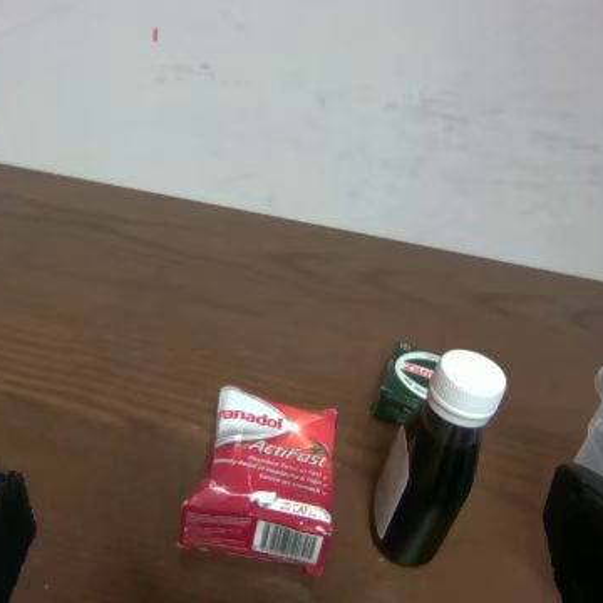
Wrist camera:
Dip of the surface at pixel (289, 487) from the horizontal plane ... 6 degrees
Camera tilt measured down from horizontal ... 31 degrees
